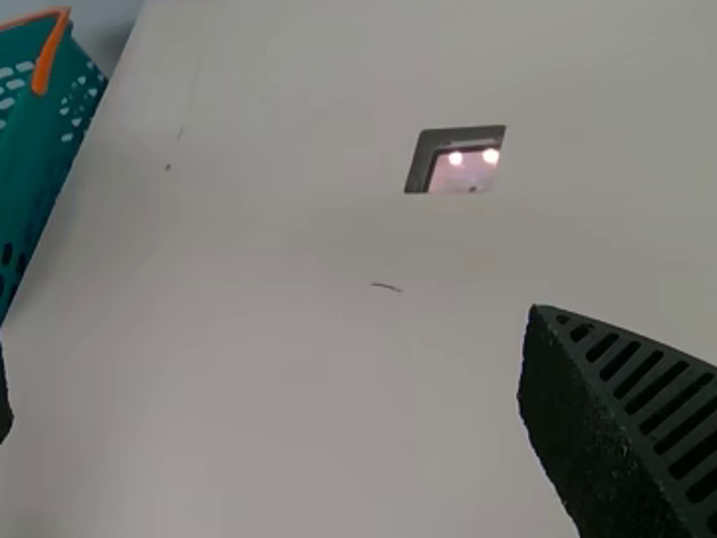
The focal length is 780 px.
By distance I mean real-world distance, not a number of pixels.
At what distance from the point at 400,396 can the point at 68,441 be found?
0.28 meters

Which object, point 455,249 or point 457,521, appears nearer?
point 457,521

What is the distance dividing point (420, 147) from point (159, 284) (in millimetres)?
228

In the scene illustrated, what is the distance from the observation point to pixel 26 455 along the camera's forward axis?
0.59 metres

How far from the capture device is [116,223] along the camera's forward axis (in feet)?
2.20

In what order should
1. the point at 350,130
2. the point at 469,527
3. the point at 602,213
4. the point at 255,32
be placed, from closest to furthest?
the point at 469,527, the point at 602,213, the point at 350,130, the point at 255,32

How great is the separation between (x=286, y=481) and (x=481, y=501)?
0.13 m

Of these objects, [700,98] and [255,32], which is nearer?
[700,98]

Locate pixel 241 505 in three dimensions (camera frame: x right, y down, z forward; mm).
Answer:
(-75, 151, 484)

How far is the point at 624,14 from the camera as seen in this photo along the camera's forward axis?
52.4cm

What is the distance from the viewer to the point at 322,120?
2.000 ft

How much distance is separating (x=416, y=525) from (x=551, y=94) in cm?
28.7

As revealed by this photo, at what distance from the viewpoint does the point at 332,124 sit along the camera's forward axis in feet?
1.98

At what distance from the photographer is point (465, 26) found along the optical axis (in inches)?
23.05

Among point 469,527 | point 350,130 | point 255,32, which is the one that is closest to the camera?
point 469,527

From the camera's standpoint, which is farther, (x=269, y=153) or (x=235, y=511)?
(x=269, y=153)

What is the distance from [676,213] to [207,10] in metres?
0.49

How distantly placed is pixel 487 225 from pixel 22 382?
0.41 m

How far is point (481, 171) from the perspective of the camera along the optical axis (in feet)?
1.70

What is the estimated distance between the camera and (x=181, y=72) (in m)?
0.72

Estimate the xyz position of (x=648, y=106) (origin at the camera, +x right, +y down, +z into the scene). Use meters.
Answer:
(0.172, -0.096, 0.485)

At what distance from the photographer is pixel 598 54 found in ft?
1.71

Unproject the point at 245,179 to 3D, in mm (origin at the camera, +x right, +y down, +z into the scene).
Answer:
(-90, -69, 619)
